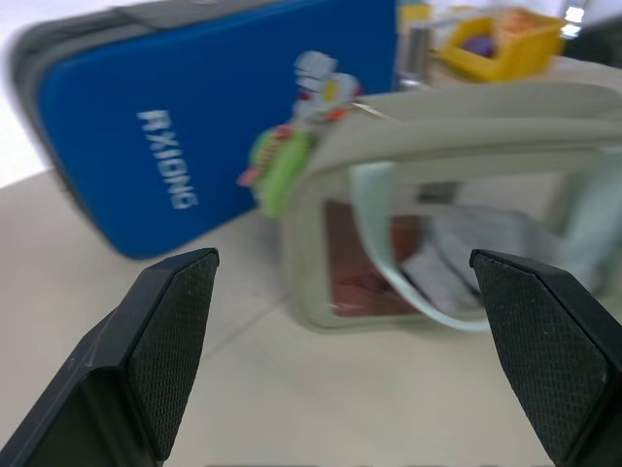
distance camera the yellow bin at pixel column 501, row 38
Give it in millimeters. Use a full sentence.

The yellow bin at pixel column 501, row 38 lies at roughly 589 mm from the camera.

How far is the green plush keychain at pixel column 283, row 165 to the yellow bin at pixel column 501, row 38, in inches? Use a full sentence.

The straight-line distance between the green plush keychain at pixel column 283, row 165 and the yellow bin at pixel column 501, row 38 is 21.7 in.

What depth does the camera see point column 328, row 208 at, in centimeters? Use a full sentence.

Measured from the camera, point column 328, row 208 is 22.9 cm away.

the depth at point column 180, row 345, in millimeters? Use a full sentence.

The range from the camera to point column 180, row 345 is 76 mm.

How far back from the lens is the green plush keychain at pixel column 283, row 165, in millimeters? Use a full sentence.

From the viewpoint of this photo, the green plush keychain at pixel column 283, row 165 is 226 mm away.

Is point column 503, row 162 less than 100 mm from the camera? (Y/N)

N

